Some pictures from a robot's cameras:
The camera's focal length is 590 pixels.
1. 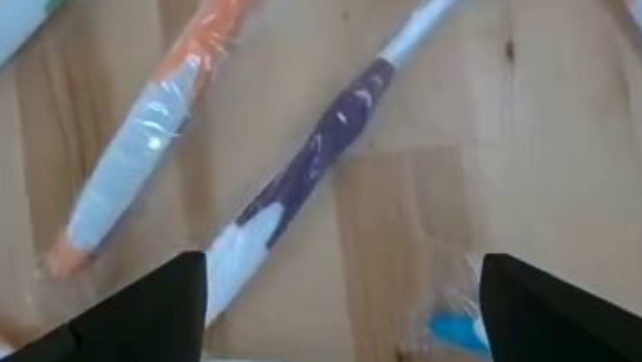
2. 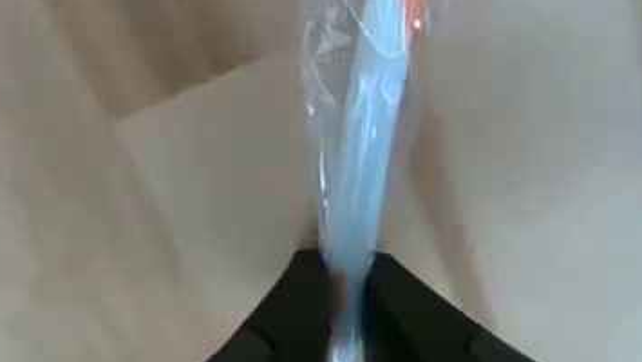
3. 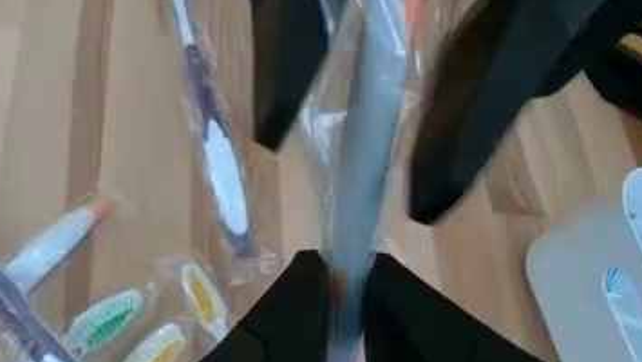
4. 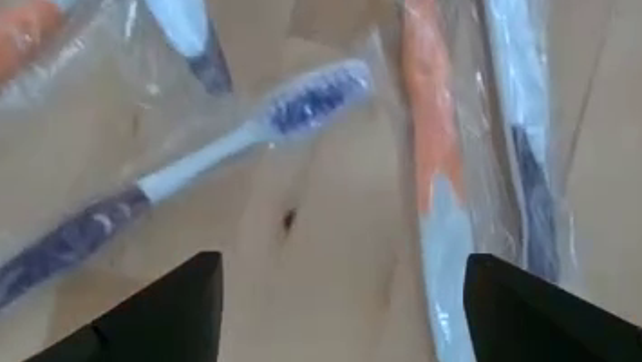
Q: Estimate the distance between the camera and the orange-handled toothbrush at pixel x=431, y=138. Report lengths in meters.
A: 0.167
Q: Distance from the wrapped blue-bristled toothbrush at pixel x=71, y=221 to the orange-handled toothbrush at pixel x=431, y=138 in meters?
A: 0.100
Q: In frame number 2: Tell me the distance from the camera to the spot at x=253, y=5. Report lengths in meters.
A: 0.088
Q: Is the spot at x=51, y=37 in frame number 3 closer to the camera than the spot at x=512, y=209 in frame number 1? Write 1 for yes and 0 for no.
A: 0
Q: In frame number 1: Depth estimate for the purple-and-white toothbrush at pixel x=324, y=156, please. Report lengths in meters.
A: 0.165
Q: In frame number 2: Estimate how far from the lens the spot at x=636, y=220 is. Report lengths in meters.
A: 0.110
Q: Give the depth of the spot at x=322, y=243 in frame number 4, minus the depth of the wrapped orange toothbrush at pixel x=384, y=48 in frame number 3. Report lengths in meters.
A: 0.074
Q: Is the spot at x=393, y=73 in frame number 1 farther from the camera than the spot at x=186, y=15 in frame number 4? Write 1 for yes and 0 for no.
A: 1
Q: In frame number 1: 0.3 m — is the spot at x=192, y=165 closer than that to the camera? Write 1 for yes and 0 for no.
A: 1
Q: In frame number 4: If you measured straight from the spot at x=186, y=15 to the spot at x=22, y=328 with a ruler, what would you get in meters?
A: 0.093
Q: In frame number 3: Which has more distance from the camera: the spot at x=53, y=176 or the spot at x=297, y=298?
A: spot at x=53, y=176
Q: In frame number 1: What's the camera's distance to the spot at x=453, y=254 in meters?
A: 0.170
